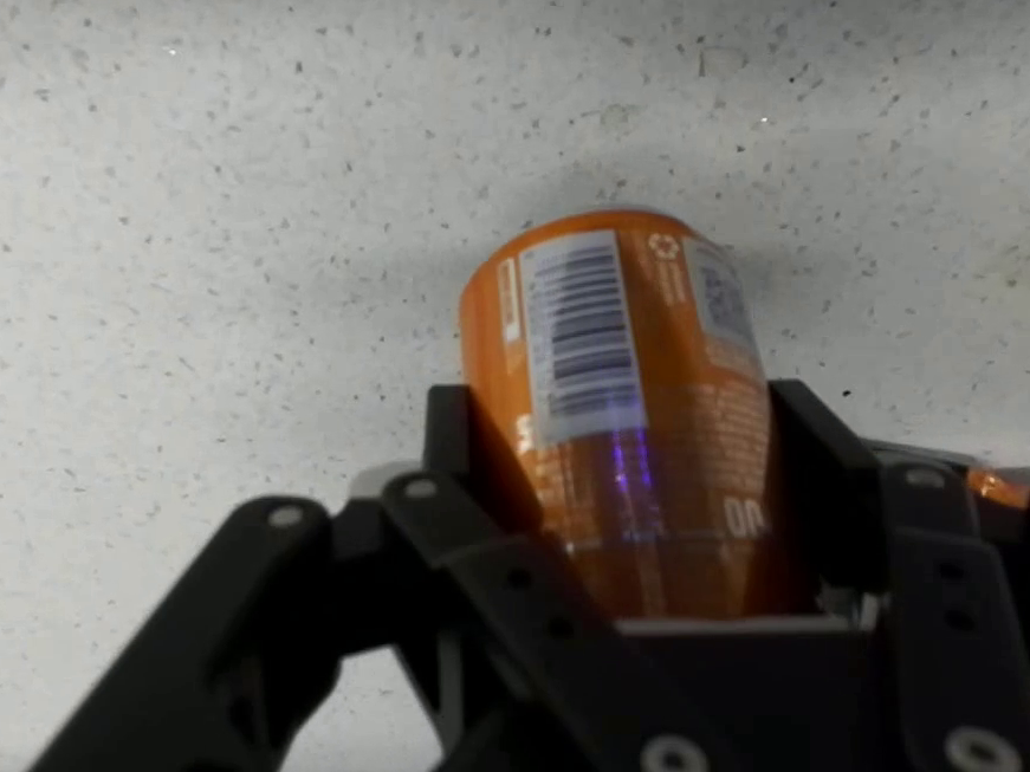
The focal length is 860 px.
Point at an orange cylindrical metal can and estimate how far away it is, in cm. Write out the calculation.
Position in the image: (616, 377)
Endpoints: (483, 461), (767, 395)
Size in pixels = √((767 - 483)² + (461 - 395)²) = 292 px
Actual size ≈ 4.9 cm
Depth = focal length × actual size / size in pixels = 860 × 4.9 / 292 = 14.4 cm
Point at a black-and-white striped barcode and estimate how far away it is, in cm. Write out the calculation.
Position in the image: (578, 336)
Endpoints: (528, 346), (630, 328)
Size in pixels = √((630 - 528)² + (346 - 328)²) = 104 px
Actual size ≈ 1.8 cm
Depth = focal length × actual size / size in pixels = 860 × 1.8 / 104 = 14.9 cm
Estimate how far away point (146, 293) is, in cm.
25.4
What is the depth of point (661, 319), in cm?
14.5
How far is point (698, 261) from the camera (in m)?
0.155
